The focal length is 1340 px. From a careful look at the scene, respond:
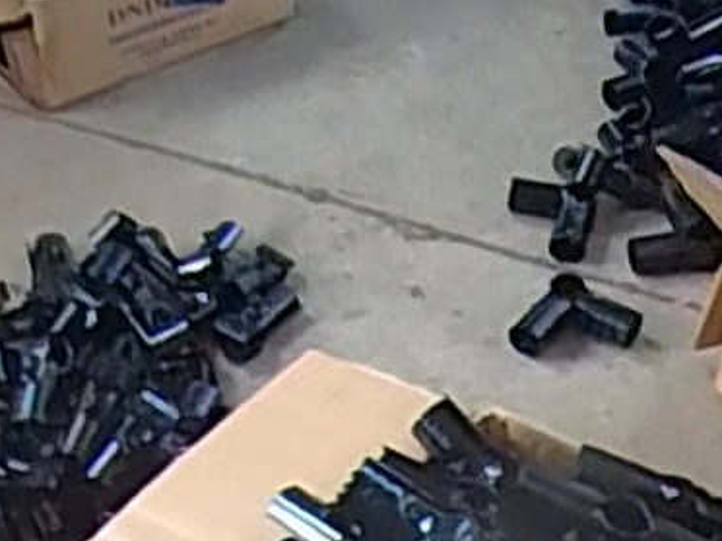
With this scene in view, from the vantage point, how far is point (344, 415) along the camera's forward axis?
0.857 m

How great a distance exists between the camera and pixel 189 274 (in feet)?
3.718

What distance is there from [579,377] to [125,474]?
14.53 inches

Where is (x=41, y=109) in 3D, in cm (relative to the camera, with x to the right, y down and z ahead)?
(-33.2, -16.8, 140.7)

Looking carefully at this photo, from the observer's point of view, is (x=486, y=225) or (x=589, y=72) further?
(x=589, y=72)

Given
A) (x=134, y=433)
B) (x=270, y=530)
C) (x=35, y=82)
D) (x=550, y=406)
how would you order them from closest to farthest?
(x=270, y=530) → (x=134, y=433) → (x=550, y=406) → (x=35, y=82)

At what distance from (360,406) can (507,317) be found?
0.301 m

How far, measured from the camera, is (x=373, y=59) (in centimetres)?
142.0

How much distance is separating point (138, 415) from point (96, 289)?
0.175 metres

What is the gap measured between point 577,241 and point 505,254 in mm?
65

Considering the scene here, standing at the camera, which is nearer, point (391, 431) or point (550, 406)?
point (391, 431)

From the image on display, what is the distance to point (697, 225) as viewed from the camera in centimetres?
114.6

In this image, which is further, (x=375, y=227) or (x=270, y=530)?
(x=375, y=227)

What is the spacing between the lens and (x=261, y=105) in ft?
4.477

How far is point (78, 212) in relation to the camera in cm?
123.7

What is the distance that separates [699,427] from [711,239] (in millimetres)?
184

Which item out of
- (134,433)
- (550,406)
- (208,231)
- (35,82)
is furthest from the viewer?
(35,82)

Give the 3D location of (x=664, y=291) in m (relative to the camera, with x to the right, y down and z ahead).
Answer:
(0.265, 0.019, 1.167)

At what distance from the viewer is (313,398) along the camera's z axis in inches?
34.69

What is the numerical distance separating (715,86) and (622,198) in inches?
5.98

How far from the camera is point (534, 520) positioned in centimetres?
78.1

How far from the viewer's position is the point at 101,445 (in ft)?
3.222

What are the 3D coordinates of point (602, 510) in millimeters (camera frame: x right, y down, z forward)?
(136, 135, 757)
